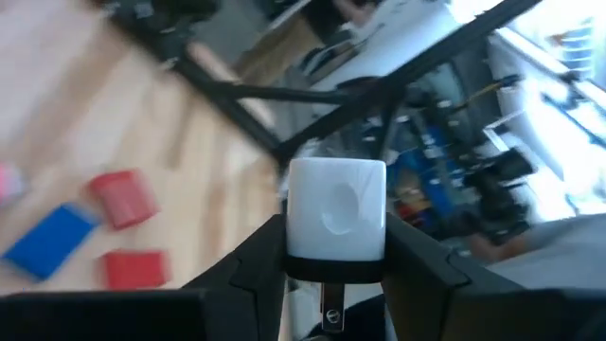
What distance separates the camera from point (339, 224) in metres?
0.087

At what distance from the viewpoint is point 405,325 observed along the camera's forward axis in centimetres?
7.7

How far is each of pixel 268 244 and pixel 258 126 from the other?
642 millimetres

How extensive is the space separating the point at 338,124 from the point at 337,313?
1.957ft

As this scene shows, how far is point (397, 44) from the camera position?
3706 mm

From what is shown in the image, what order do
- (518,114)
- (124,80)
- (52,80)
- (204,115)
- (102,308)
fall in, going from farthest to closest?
(518,114) > (204,115) > (124,80) > (52,80) > (102,308)

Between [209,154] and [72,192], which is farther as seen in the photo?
[209,154]

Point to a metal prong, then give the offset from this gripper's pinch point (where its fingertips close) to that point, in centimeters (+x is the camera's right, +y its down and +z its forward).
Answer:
[329,305], offset (-0.2, 2.1, -1.5)

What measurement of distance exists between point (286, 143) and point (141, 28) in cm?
35.4

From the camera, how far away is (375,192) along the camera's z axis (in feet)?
0.288

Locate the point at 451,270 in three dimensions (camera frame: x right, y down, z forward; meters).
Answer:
(0.031, 0.021, 0.065)

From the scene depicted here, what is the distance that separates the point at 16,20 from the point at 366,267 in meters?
0.458

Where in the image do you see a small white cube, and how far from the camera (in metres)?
(336, 206), 0.087 metres

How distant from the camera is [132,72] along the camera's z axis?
0.449 meters

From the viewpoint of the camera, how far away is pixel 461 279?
0.199 feet

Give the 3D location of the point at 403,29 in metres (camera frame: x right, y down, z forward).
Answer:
(1.179, -1.717, 3.642)

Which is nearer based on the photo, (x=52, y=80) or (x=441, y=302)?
(x=441, y=302)

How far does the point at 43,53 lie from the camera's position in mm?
340

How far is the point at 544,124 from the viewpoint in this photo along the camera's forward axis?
12.043 feet
